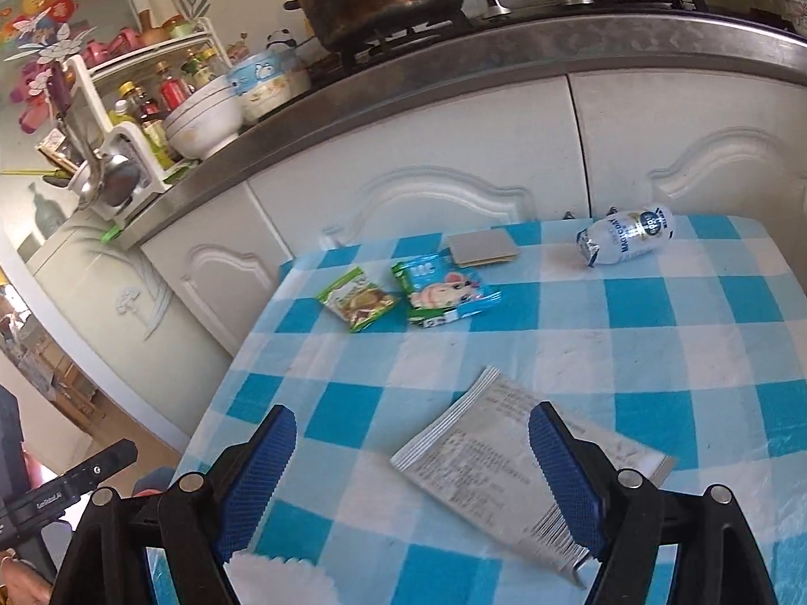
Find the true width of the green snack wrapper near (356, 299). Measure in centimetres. around 4.8 centimetres
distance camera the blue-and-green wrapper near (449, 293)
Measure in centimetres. around 30.0 centimetres
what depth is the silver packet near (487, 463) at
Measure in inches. around 7.4 inches
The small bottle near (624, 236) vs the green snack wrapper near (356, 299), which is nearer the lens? the small bottle
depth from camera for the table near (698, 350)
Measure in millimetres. around 191 millimetres
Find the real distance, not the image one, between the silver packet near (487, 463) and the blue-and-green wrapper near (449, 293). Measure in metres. around 0.154 metres
